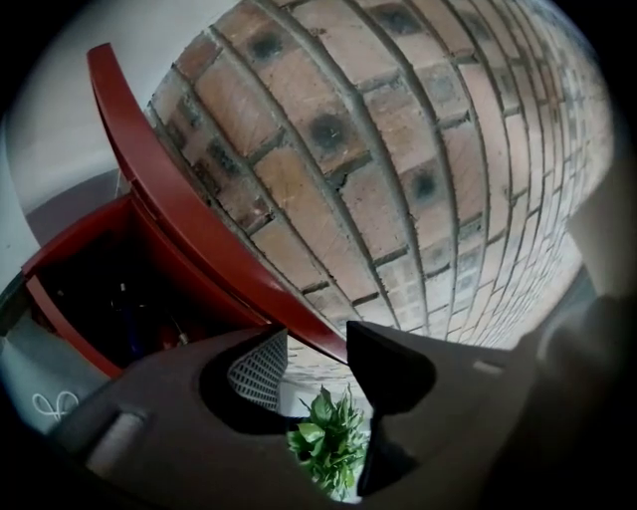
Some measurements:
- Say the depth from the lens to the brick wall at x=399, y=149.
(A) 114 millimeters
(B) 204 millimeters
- A
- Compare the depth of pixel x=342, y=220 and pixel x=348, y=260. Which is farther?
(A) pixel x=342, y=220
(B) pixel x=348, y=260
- B
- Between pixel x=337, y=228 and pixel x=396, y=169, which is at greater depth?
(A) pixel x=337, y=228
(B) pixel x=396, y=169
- A
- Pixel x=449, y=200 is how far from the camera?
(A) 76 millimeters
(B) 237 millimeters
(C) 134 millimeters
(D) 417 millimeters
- C
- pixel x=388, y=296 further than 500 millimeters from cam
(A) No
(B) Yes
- A
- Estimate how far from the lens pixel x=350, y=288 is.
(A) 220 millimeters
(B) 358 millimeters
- A
